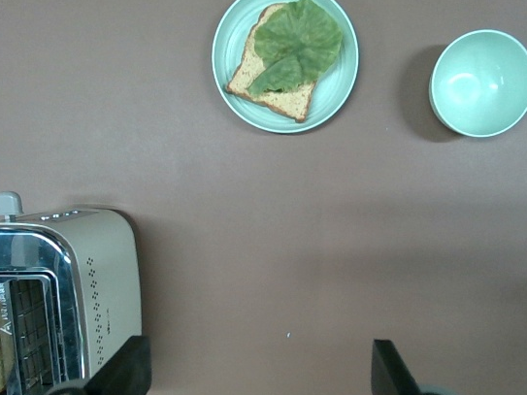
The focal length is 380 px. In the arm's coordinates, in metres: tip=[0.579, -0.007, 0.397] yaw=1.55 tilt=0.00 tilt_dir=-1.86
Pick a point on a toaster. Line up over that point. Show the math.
Toaster: pixel (55, 301)
Spot straight below the gripper: (279, 236)
Error right in the picture ≈ -0.231 m
Error up in the picture ≈ -0.040 m
Picture right, in the arm's axes = (cos(yaw), sin(yaw)) = (cos(1.55), sin(1.55)) = (0.021, 1.000)
Picture up, in the arm's axes = (-sin(yaw), cos(yaw)) = (-1.000, 0.021)
Move = error right × picture right + error up × picture up = -0.231 × (0.021, 1.000) + (-0.040) × (-1.000, 0.021) = (0.035, -0.232) m
Target = tip + move = (0.579, -0.007) + (0.035, -0.232) = (0.614, -0.239) m
Distance to move = √(0.035² + (-0.232)²) = 0.235 m
Lined up before moving (within 0.02 m)? 0.235 ≥ 0.02, so no
